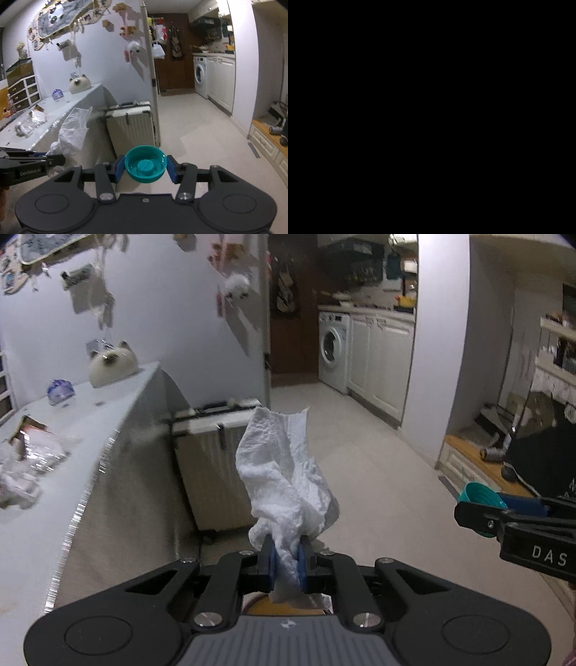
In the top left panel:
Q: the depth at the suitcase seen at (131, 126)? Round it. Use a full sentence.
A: The image puts the suitcase seen at (131, 126) at a depth of 39 in.
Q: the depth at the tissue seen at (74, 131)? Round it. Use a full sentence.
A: The image puts the tissue seen at (74, 131) at a depth of 9 in.
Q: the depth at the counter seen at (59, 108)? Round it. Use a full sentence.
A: The image puts the counter seen at (59, 108) at a depth of 24 in.
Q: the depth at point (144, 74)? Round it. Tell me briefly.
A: The image puts point (144, 74) at a depth of 41 in.
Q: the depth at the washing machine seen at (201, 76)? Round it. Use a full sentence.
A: The image puts the washing machine seen at (201, 76) at a depth of 93 in.
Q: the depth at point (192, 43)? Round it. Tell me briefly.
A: The image puts point (192, 43) at a depth of 103 in.
